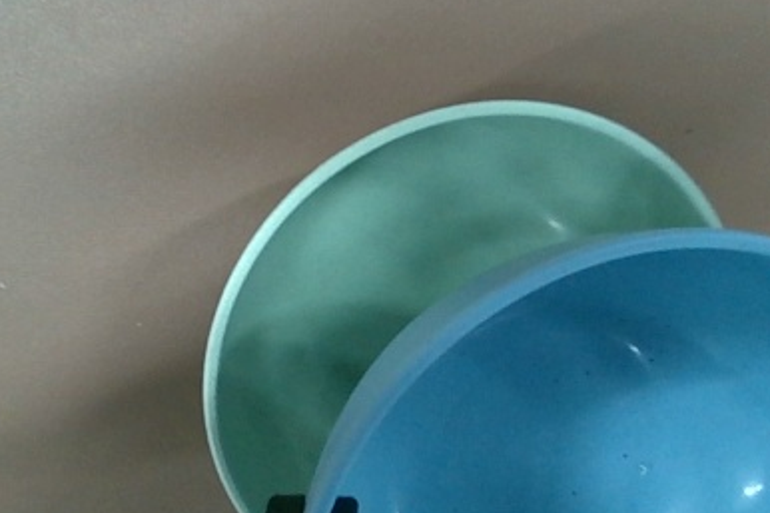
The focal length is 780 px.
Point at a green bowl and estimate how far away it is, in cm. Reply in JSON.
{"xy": [401, 254], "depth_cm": 21.5}
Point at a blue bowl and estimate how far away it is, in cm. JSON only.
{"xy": [671, 446], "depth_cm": 18.3}
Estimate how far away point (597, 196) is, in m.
0.209
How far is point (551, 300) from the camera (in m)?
0.174
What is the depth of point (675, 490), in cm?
18.4
